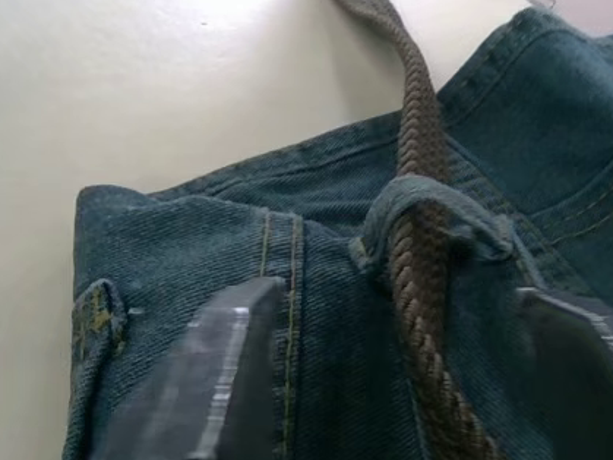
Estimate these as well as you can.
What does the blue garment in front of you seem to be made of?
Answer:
It seems to be made of denim.
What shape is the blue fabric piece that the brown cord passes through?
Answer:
It is a curved, arch-like loop.
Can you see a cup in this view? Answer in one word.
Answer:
No
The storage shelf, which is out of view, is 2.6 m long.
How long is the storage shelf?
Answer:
2.6 m
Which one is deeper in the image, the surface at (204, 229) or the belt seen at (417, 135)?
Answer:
Depth comparison of the belt seen at (417, 135) and the surface at (204, 229): the farther is the belt seen at (417, 135).
